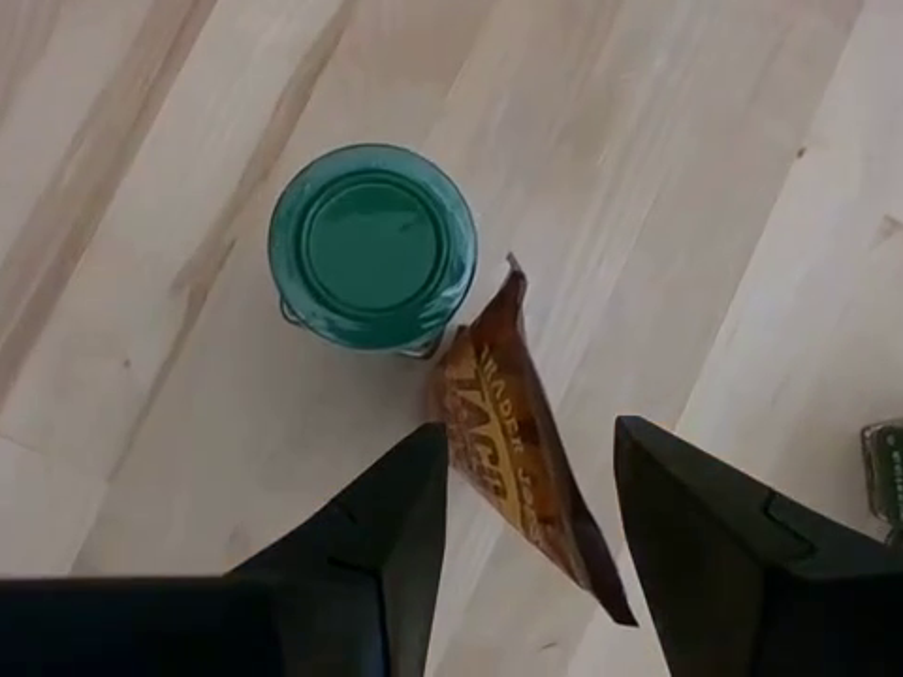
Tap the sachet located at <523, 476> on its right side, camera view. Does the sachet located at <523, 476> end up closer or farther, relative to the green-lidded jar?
closer
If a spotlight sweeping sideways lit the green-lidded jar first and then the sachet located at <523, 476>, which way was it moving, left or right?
right
